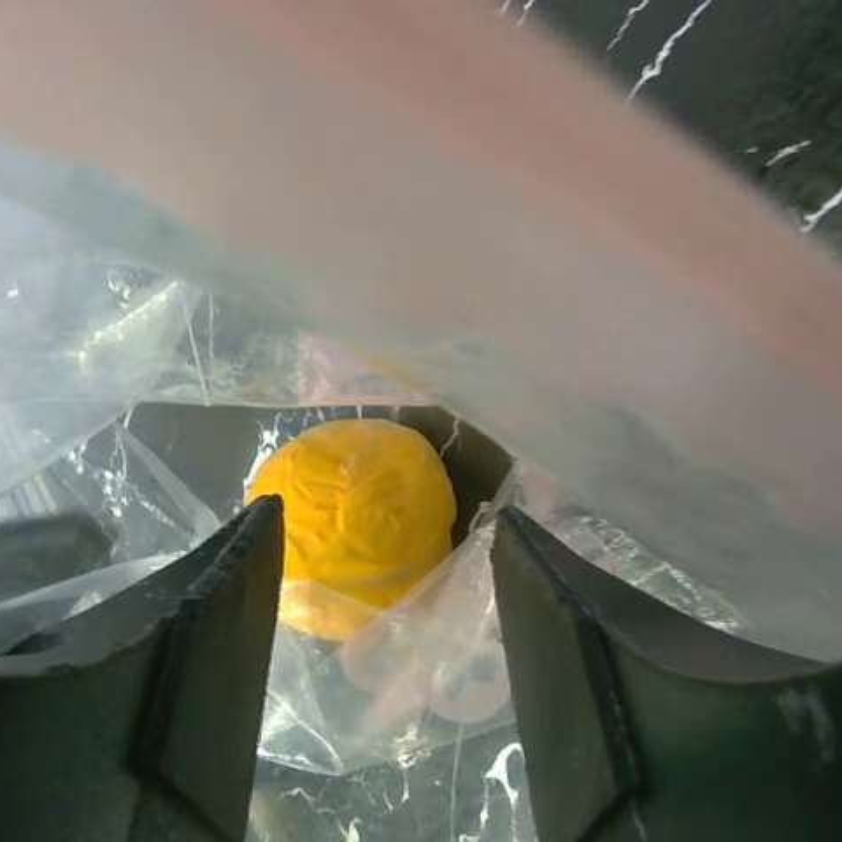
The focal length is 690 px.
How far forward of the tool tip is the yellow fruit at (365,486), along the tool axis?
0.8 inches.

